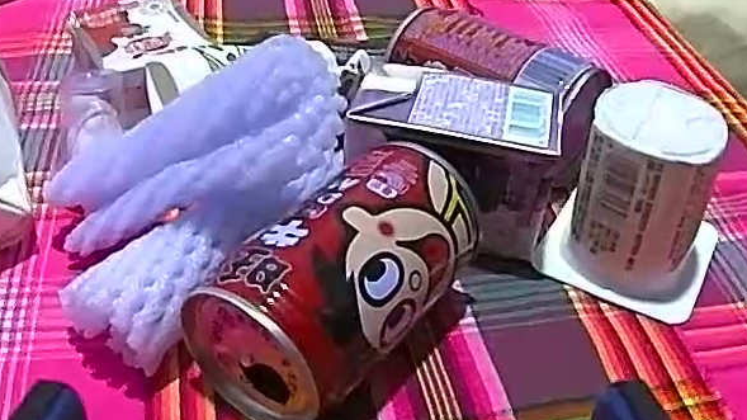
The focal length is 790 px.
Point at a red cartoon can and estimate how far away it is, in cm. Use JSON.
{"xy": [335, 287], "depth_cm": 19.7}
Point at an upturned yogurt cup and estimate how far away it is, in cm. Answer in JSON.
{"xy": [646, 182], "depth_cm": 23.1}
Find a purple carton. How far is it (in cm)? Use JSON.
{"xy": [462, 114], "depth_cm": 25.3}
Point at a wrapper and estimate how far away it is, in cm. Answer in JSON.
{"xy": [129, 37], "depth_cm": 32.9}
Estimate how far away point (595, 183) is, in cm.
24.6
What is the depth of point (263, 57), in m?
0.218
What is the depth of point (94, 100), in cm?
29.6
